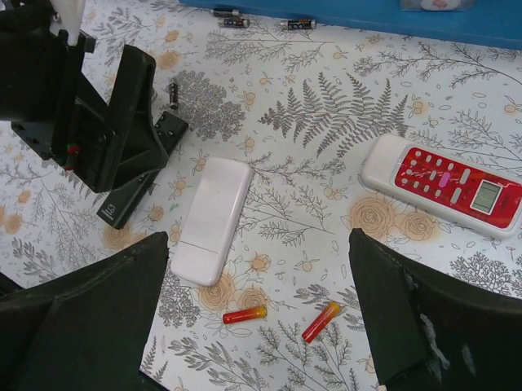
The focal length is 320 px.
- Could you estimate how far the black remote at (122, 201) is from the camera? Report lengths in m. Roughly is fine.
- approximately 0.37 metres
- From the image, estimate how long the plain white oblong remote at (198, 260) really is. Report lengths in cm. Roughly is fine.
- approximately 13 centimetres
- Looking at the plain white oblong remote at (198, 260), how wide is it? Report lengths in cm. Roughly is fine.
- approximately 5 centimetres
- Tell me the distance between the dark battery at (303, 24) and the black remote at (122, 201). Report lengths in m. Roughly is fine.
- approximately 0.30 metres
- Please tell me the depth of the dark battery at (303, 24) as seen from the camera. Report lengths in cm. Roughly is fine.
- approximately 37 centimetres
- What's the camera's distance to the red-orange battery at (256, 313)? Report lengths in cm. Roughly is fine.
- approximately 30 centimetres
